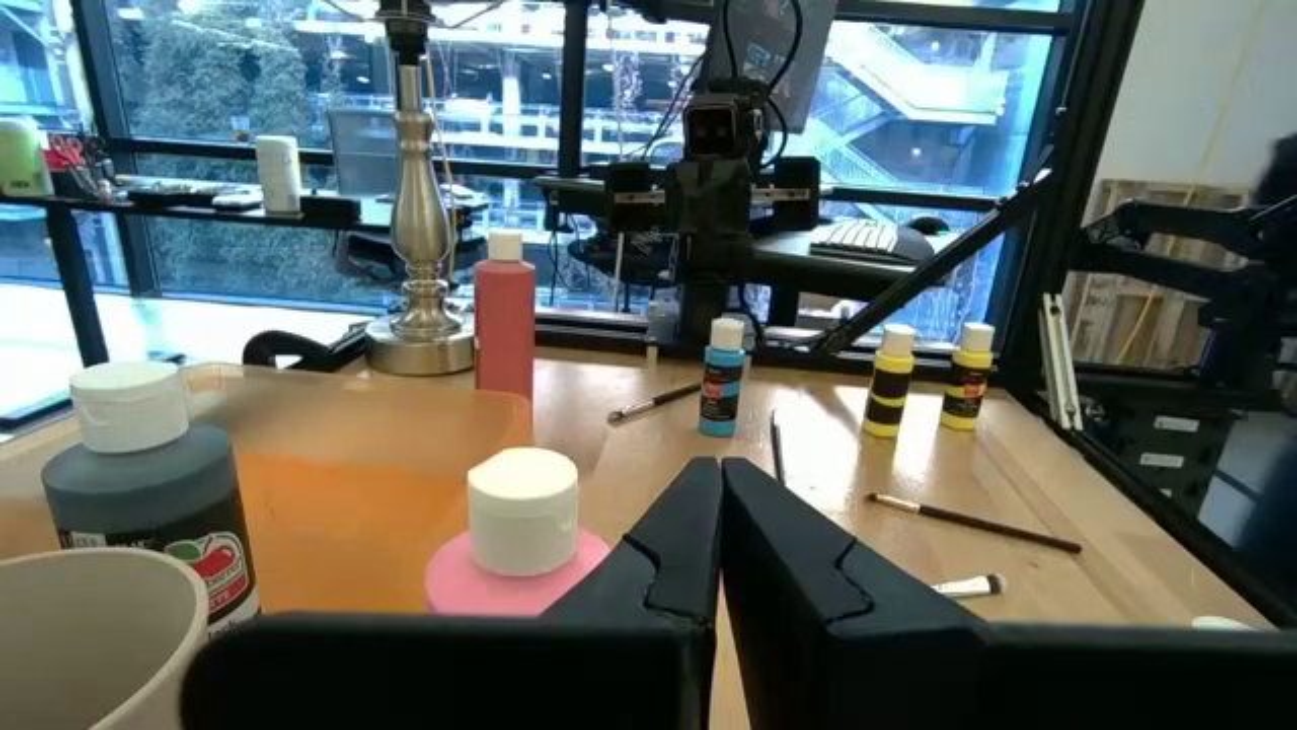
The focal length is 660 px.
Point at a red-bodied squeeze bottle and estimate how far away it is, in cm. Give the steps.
Position in the image: (501, 274)
Endpoints: (477, 315), (533, 315)
Size in pixels = 533 - 477 = 56 px
Actual size ≈ 4.4 cm
Depth = focal length * actual size / size in pixels = 660 * 4.4 / 56 = 51.9 cm
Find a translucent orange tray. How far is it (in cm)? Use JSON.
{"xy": [357, 449], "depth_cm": 48.5}
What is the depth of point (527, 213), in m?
3.380
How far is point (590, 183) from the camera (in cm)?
125.9
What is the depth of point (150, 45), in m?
3.221
